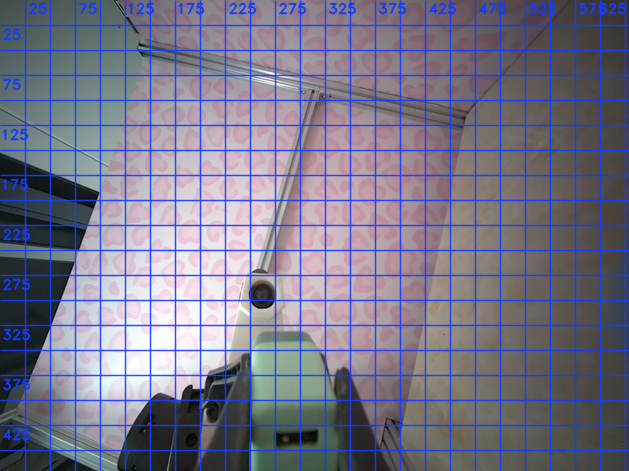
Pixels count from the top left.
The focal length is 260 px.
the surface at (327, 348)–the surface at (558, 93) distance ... 61.3 centimeters.
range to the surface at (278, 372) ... 8.2 centimeters.
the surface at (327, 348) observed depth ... 68.2 centimeters.
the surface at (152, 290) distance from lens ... 69.6 centimeters.
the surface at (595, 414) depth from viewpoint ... 24.4 centimeters.
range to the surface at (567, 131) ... 35.8 centimeters.
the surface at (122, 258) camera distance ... 70.7 centimeters.
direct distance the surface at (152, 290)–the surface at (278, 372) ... 76.4 centimeters.
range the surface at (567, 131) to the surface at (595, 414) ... 29.4 centimeters.
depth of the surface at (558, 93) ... 39.3 centimeters.
